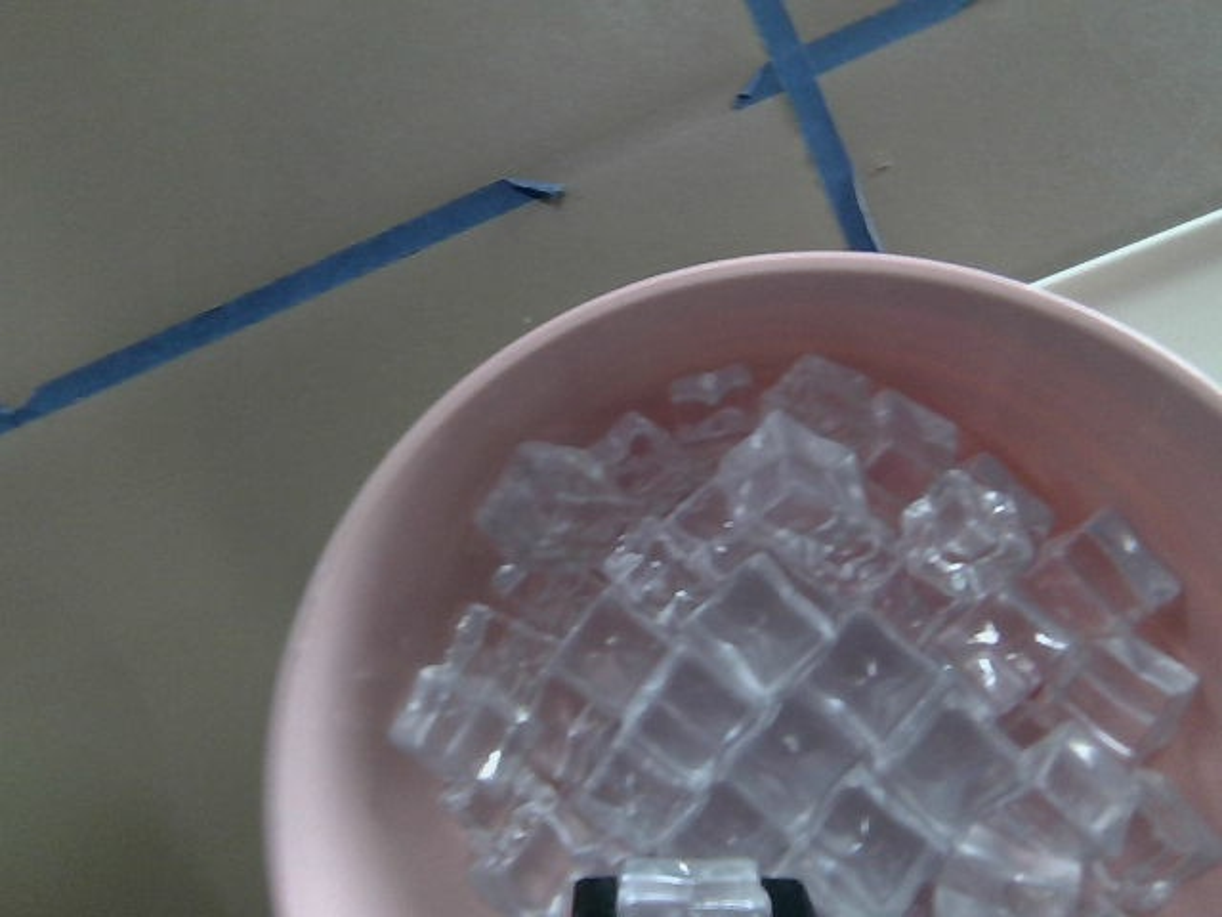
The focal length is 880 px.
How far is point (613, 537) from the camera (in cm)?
20.4
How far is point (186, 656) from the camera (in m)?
0.275
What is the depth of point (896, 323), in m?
0.171
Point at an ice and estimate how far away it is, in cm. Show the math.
Pixel: (965, 543)
Edge pixels: (924, 497), (1005, 583)
Span in pixels = sqrt((1005 - 924)^2 + (583 - 497)^2) = 118 px
Real span: about 2.5 cm
Distance from the camera = focal length * real span / span in pixels = 880 * 2.5 / 118 = 18.6 cm
